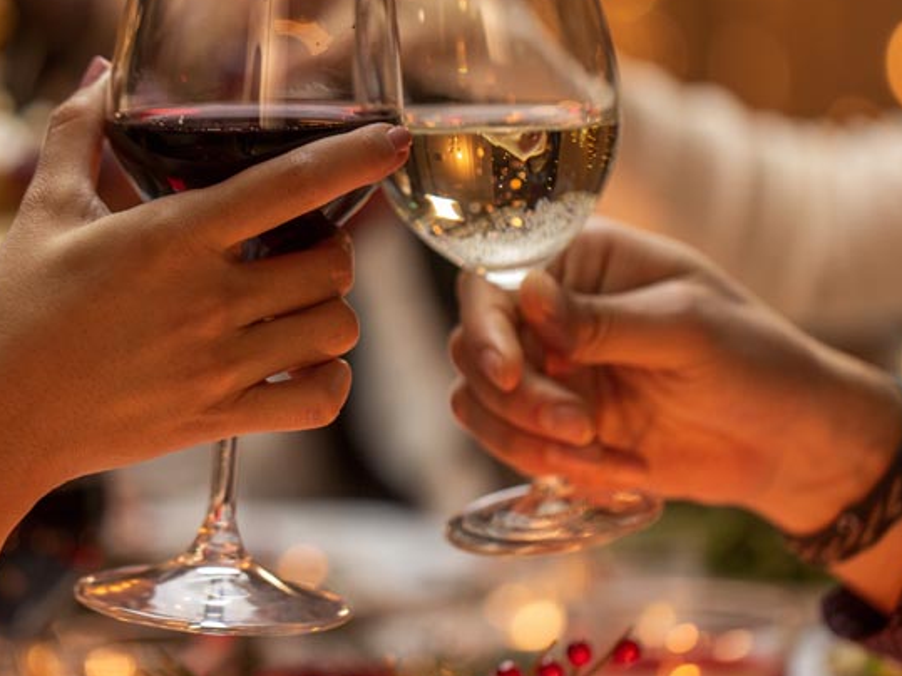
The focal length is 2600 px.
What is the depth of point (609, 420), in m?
0.899
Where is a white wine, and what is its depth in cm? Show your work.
Position in the image: (502, 181)
Opposite edges: (394, 204), (613, 154)
Size in the image = sqrt((613 - 394)^2 + (204 - 154)^2) = 225 px
Actual size ≈ 6.7 cm
Depth = focal length * actual size / size in the image = 2600 * 6.7 / 225 = 77.4 cm
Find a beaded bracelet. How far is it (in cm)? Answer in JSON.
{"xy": [882, 492], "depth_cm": 89.6}
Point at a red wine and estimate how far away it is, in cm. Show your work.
Position in the image: (231, 151)
Opposite edges: (107, 134), (372, 188)
Size in the image = sqrt((372 - 107)^2 + (188 - 134)^2) = 270 px
Actual size ≈ 7.3 cm
Depth = focal length * actual size / size in the image = 2600 * 7.3 / 270 = 70.3 cm
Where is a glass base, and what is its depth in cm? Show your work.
Position in the image: (211, 599)
Opposite edges: (74, 589), (348, 609)
Size in the image = sqrt((348 - 74)^2 + (609 - 589)^2) = 275 px
Actual size ≈ 7.7 cm
Depth = focal length * actual size / size in the image = 2600 * 7.7 / 275 = 72.8 cm
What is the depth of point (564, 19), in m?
0.799
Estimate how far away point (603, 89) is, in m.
0.793
